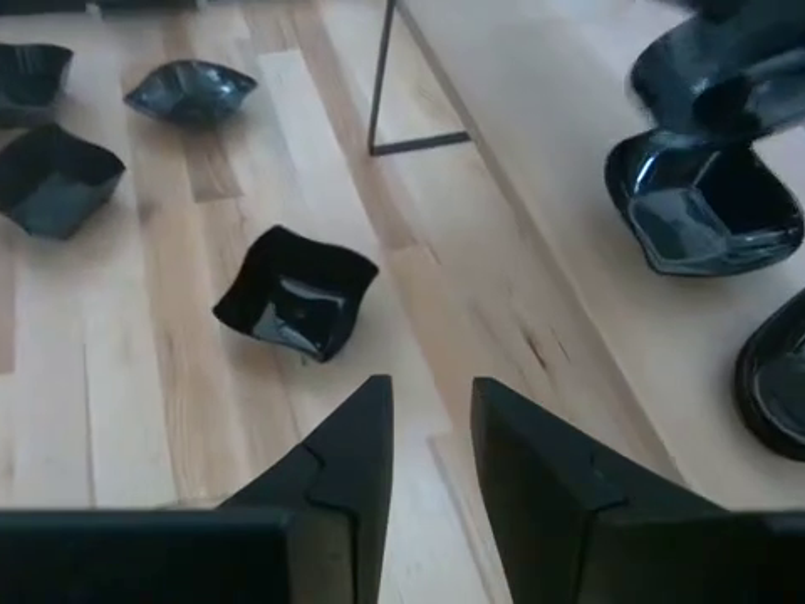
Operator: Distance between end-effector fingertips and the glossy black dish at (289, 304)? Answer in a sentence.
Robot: It measures 293 millimeters.
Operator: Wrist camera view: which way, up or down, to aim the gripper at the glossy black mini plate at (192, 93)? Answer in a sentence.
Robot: Go up to aim at the glossy black mini plate at (192, 93).
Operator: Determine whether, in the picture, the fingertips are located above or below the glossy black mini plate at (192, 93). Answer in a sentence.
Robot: In the picture, the fingertips are below the glossy black mini plate at (192, 93).
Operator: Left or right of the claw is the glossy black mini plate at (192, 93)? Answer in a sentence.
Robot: The answer is left.
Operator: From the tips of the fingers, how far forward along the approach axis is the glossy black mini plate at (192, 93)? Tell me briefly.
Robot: Still 402 millimeters.
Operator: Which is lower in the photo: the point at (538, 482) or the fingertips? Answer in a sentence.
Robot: In the photo, the point at (538, 482) appears lower than the fingertips.
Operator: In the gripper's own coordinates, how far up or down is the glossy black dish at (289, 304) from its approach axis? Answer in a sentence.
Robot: The gripper's vertical error to the glossy black dish at (289, 304), expressed in its own frame, is 82 millimeters down.
